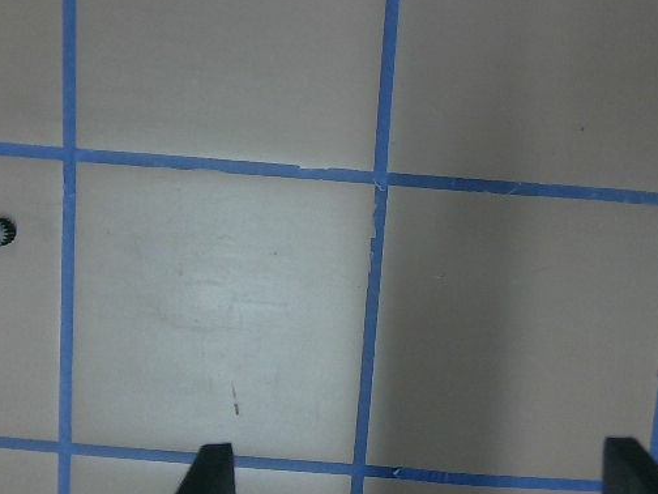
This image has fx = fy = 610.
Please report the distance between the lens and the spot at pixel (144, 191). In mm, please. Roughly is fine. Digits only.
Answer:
477
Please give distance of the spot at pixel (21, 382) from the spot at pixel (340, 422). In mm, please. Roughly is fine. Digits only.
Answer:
259
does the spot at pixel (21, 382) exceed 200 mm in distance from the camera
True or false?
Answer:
True
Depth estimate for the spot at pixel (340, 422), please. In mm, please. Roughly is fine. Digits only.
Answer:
495
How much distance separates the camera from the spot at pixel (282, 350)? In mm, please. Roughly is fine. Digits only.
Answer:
489
